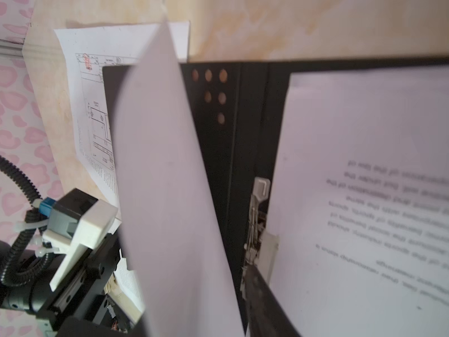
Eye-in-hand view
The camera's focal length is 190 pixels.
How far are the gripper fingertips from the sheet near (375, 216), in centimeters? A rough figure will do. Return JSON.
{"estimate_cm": 10}
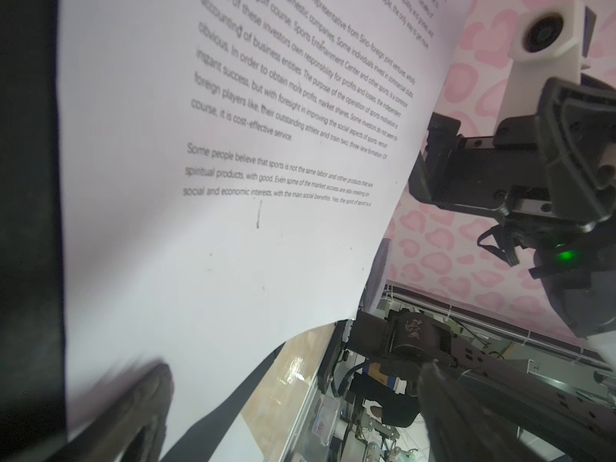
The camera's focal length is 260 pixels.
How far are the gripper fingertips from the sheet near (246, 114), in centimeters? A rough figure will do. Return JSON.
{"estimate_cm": 9}
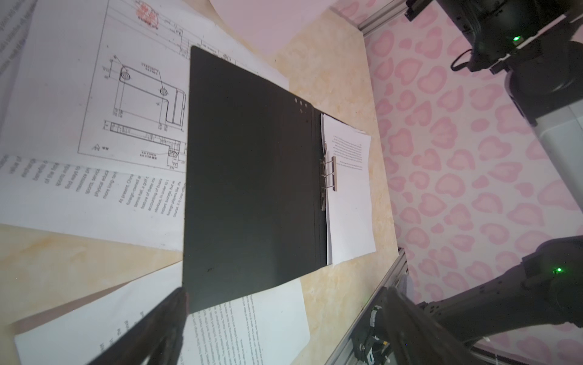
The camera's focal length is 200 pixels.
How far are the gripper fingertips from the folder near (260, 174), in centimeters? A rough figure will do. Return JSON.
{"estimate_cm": 23}
